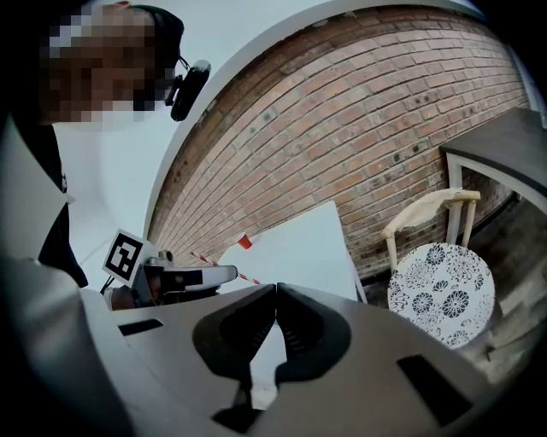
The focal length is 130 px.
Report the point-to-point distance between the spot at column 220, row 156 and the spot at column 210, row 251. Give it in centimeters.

85.3 cm.

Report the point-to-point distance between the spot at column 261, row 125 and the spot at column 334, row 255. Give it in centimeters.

58.3 cm.

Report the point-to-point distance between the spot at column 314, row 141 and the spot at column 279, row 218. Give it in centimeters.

42.9 cm.

